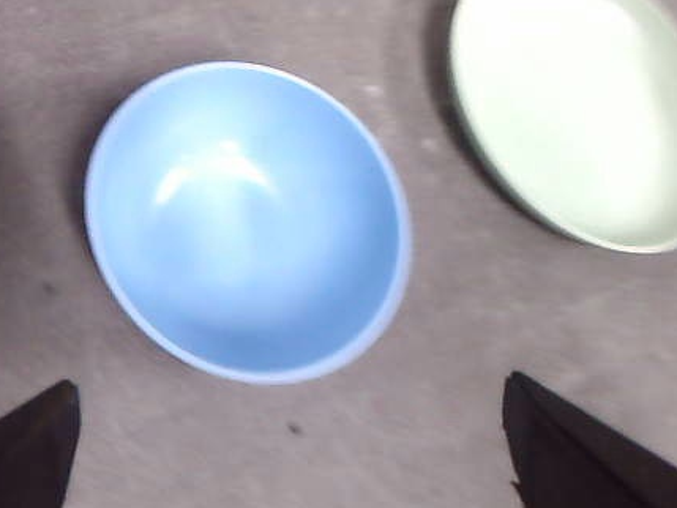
Prompt: I'd like to know the width of the blue bowl at (x=248, y=212). [centimetres] No need to be exact.
Response: 14

